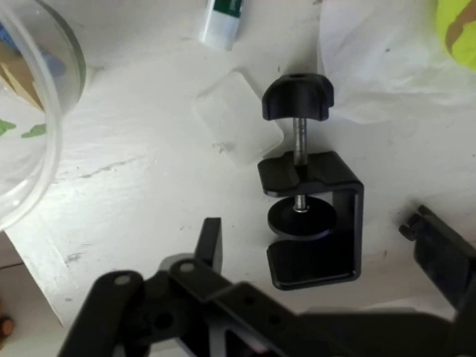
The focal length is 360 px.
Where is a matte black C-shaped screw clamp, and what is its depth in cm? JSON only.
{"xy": [317, 227], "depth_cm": 21.0}
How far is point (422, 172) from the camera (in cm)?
24.3
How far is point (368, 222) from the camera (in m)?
0.258
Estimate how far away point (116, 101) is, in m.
0.206
